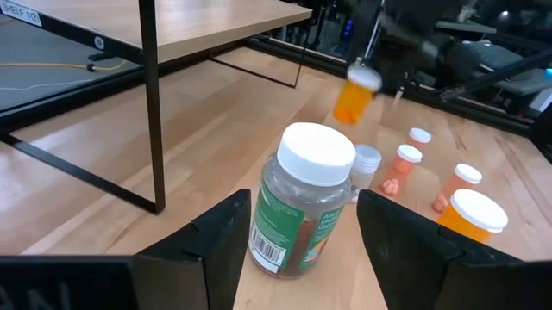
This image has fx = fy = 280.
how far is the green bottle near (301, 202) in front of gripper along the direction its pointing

Approx. 2.4 inches.

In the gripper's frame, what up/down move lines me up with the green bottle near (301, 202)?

1.3 inches down.

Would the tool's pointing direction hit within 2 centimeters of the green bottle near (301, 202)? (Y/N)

N.

